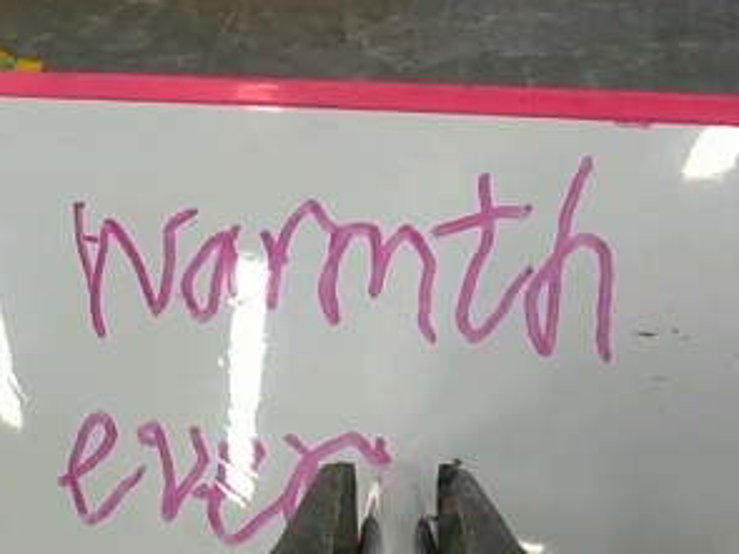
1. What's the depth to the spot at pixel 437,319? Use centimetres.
Approx. 20.6 cm.
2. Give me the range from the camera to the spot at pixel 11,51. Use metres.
Approx. 0.516 m.
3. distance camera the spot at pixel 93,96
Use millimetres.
Approx. 226 mm.
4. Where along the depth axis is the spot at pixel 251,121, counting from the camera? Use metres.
Approx. 0.217 m.
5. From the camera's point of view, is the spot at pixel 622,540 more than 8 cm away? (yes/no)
Yes.
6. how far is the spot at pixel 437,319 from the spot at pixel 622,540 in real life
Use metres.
Approx. 0.060 m.
